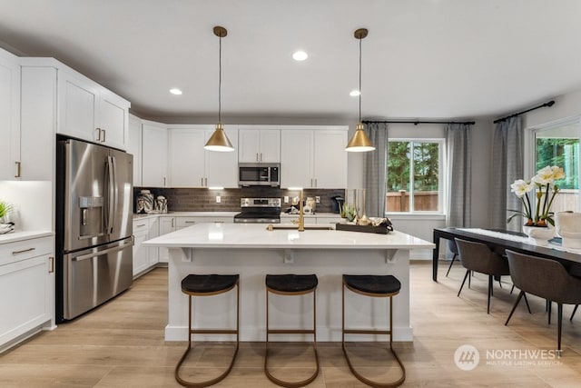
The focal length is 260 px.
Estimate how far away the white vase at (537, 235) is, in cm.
263.9
